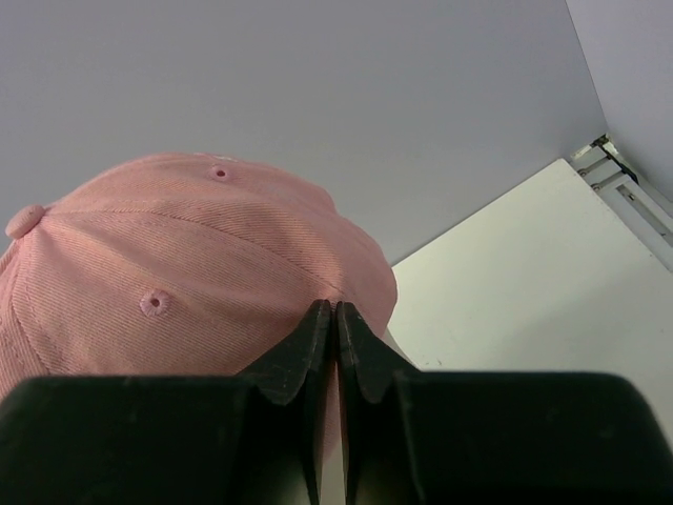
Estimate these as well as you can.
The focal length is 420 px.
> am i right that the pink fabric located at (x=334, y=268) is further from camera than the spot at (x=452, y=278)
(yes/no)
no
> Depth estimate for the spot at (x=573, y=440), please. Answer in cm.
3.0
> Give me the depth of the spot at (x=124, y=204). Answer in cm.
14.2
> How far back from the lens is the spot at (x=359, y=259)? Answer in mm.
154
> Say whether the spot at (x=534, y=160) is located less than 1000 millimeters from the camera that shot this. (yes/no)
yes
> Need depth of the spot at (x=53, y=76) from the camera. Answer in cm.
36.0
